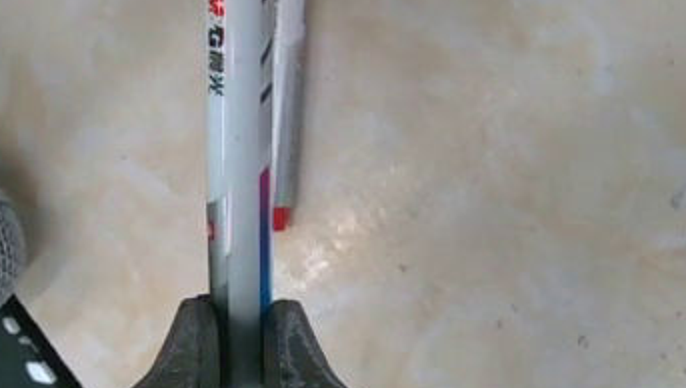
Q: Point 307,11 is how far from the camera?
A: 25.4 centimeters.
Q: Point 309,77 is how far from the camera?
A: 25.5 centimeters.
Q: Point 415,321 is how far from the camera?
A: 25.3 centimeters.
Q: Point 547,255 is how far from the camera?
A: 24.5 centimeters.
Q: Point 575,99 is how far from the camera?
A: 24.1 centimeters.
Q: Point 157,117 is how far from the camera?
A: 26.5 centimeters.
